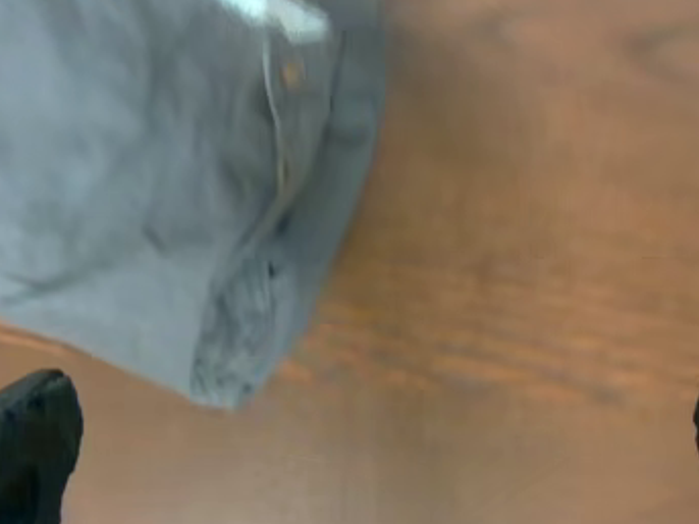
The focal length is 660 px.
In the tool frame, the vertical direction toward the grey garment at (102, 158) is down.
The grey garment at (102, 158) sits 13 inches from the gripper's fingertips.
